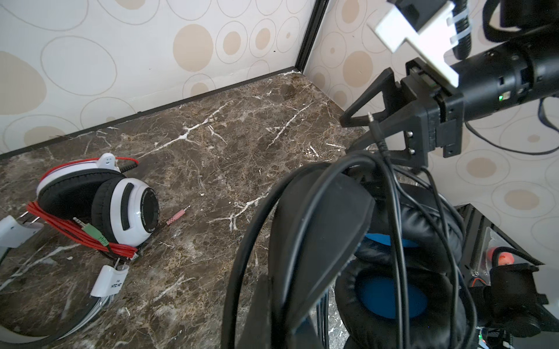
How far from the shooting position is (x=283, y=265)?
2.84 inches

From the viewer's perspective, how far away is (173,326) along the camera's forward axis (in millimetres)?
284

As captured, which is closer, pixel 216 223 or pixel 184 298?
pixel 184 298

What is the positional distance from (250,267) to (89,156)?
0.369m

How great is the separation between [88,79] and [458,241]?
60.1 centimetres

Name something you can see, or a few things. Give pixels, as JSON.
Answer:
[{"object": "grey band", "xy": [79, 322]}, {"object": "red cord", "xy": [76, 233]}]

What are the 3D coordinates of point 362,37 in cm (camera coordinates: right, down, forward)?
(26.5, -39.7, 60.4)

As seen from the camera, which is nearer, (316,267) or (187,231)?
(316,267)

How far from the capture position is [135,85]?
443mm

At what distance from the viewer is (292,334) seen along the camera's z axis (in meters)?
0.059

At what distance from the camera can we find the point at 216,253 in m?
0.347

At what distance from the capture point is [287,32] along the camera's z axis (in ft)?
2.104

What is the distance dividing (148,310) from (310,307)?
0.332 m

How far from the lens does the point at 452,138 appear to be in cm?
18.3

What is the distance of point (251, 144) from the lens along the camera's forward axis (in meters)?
0.494

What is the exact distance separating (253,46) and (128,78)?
1.121ft

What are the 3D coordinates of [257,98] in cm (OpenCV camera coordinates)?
(-5.9, -21.5, 59.4)

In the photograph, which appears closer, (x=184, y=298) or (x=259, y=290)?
(x=259, y=290)
